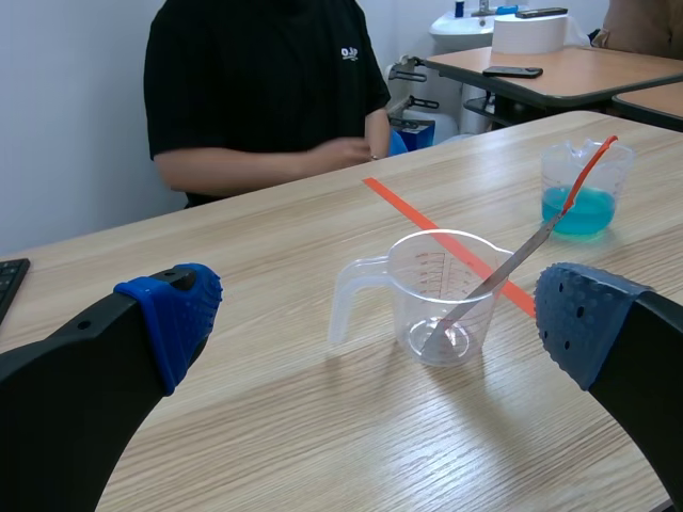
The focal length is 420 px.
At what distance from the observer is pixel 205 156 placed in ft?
2.417

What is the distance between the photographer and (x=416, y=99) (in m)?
2.924

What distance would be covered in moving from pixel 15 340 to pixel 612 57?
1.558 meters

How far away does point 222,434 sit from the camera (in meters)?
0.313

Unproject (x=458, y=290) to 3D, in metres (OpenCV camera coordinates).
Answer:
(0.098, 0.022, 0.363)

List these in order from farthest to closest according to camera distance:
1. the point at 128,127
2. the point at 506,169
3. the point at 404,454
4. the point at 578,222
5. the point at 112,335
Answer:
1. the point at 128,127
2. the point at 506,169
3. the point at 578,222
4. the point at 404,454
5. the point at 112,335

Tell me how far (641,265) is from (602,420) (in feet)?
0.713

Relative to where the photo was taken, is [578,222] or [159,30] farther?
[159,30]

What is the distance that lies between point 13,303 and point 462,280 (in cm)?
49.7

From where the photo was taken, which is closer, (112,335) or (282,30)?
(112,335)

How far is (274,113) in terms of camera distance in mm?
744

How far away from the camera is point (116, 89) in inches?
30.06

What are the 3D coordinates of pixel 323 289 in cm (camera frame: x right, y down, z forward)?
(-2.3, 2.6, 44.9)

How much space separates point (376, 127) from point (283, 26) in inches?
12.31

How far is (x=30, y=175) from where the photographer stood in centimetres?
67.2

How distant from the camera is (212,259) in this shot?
0.519 metres

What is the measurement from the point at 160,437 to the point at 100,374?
0.281m

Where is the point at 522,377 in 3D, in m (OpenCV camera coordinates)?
(0.140, 0.089, 0.331)

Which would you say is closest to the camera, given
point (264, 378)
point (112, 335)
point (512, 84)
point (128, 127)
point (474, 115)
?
point (112, 335)

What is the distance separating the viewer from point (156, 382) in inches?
3.69

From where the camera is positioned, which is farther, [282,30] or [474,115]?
[474,115]

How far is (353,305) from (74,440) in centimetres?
35.7

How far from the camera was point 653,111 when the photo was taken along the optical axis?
804 millimetres
